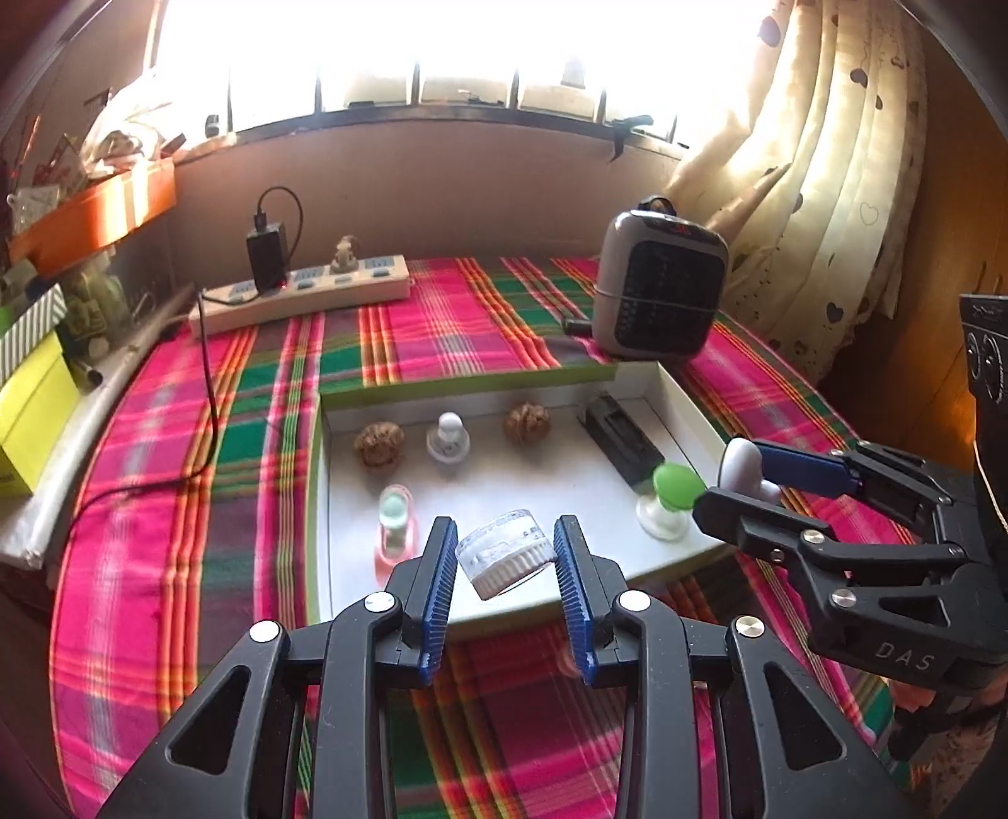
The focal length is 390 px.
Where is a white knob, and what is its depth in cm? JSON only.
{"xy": [449, 435], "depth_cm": 21.8}
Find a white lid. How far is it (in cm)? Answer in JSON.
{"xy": [508, 555], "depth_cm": 10.2}
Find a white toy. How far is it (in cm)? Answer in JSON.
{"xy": [741, 463], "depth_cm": 12.9}
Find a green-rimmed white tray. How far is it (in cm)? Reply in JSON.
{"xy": [555, 504], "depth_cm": 21.7}
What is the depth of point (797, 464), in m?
0.135
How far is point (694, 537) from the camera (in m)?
0.207
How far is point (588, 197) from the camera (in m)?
0.515
